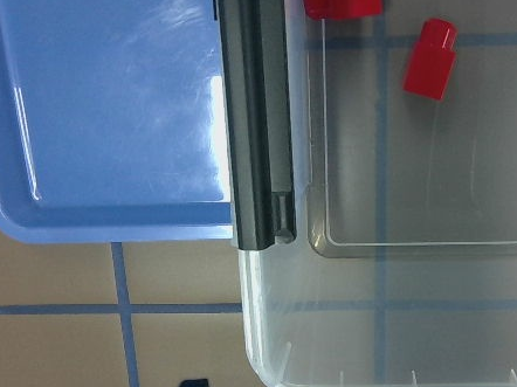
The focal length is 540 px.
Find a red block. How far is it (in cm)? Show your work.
Position in the image: (433, 60)
Opposite edges: (422, 94), (444, 21)
Apparent size = √((444 − 422)² + (94 − 21)²) = 76 px
Actual size ≈ 5.5 cm
Depth = focal length × actual size ÷ apparent size = 540 × 5.5 ÷ 76 = 39.1 cm
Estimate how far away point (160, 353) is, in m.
0.517
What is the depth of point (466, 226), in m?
0.472
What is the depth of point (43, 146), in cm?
46.3
